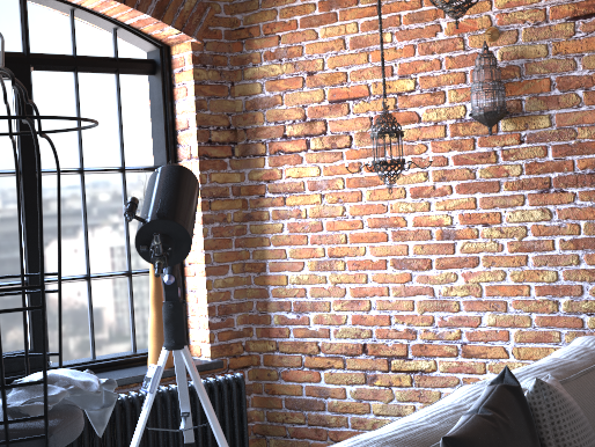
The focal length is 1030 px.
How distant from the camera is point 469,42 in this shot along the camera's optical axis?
4525mm

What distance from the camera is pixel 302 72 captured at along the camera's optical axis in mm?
5071

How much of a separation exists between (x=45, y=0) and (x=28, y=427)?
2653mm

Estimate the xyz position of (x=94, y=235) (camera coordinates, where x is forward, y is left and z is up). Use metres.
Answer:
(42.11, 8.07, -0.48)

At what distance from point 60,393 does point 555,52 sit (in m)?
2.45

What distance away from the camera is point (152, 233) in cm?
402

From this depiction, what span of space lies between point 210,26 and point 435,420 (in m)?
3.01

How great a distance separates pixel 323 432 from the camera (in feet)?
16.7

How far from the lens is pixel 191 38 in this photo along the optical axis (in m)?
5.16

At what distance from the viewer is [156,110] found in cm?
539

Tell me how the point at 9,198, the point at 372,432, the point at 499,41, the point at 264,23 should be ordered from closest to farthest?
the point at 372,432, the point at 499,41, the point at 264,23, the point at 9,198

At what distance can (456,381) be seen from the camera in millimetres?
4643

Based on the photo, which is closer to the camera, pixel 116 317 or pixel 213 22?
pixel 213 22

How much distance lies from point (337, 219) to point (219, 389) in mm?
992

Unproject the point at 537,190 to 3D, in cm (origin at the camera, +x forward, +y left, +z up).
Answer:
(437, -104, 14)

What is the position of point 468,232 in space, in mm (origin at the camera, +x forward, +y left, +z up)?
(4573, -768, -39)

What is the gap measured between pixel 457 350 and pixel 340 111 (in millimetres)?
1269

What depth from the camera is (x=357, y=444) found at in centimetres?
256

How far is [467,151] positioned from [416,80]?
1.38 ft

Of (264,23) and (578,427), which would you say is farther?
(264,23)

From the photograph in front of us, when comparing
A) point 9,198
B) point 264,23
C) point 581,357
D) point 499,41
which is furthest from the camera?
point 9,198

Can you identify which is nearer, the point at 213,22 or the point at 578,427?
the point at 578,427

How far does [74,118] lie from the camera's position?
10.1ft
